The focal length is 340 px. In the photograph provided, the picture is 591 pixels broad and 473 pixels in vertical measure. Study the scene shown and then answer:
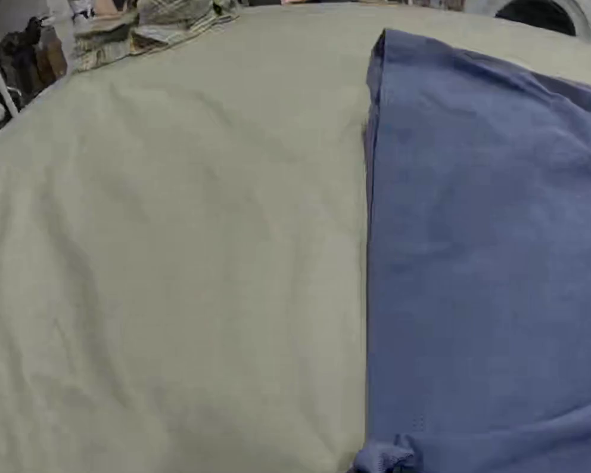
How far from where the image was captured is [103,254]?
0.591 feet

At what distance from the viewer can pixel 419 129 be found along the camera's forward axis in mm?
214

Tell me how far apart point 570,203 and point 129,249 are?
25.6cm

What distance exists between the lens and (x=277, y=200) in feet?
0.60

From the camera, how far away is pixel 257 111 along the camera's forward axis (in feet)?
0.86

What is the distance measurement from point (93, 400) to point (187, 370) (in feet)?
0.17

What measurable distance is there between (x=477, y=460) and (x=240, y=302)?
0.12m

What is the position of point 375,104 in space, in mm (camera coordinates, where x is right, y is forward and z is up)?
(54, 242, 101)

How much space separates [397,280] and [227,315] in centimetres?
7.5

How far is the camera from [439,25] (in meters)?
0.49

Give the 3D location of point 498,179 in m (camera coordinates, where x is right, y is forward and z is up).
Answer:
(0.116, 0.175, 0.039)

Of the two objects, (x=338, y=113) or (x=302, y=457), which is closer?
(x=302, y=457)

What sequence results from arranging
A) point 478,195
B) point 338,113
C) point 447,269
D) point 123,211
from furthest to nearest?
point 338,113
point 123,211
point 478,195
point 447,269

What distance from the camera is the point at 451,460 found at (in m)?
0.09

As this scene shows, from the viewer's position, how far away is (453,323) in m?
0.13

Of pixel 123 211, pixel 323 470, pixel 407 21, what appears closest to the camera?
pixel 323 470

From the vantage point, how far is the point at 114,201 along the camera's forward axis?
0.21 meters

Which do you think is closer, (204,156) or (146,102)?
(204,156)

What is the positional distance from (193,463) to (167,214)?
132 mm

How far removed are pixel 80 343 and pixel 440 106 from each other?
27.0 centimetres

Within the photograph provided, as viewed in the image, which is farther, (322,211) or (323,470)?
(322,211)

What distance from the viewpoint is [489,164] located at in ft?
0.60

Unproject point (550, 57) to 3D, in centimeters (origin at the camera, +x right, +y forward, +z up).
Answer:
(36.3, 39.1, 31.3)
